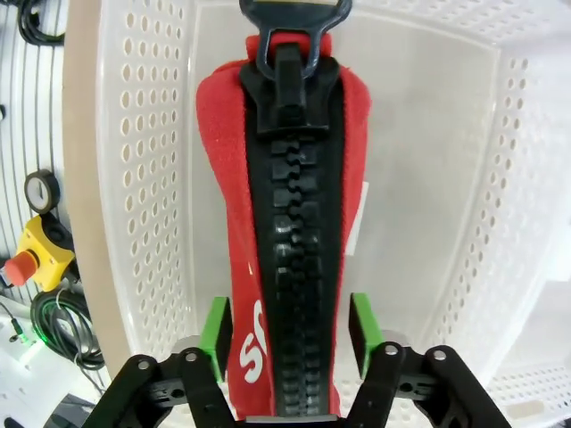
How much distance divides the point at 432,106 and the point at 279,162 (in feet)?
0.409

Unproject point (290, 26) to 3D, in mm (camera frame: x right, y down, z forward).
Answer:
(2, -65, 96)

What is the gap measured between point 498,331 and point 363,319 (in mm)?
103

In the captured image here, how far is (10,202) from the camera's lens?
14.60 inches

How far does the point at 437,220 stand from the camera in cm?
19.5

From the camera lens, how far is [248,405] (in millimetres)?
169

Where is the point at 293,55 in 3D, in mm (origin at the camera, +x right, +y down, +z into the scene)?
(2, -52, 94)

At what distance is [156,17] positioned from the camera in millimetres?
123

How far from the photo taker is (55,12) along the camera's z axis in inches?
10.55

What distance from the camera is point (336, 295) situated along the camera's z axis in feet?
0.338

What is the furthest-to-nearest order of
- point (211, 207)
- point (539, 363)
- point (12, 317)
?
point (12, 317) → point (539, 363) → point (211, 207)

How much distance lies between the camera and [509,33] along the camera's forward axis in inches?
4.68

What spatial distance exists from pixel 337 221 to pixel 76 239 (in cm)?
22.5

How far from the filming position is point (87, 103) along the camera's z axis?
18.2cm

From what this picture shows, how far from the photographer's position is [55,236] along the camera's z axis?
0.358m

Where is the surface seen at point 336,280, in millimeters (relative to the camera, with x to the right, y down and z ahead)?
(16, 19, 100)

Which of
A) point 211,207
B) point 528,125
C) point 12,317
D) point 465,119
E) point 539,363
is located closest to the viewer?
point 528,125

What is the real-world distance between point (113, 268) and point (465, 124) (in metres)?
0.209

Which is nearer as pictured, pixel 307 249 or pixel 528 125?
pixel 307 249

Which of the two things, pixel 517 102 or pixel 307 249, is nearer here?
pixel 307 249

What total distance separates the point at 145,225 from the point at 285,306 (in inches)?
3.75

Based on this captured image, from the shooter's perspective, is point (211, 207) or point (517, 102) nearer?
point (517, 102)

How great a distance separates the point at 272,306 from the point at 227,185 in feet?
0.137
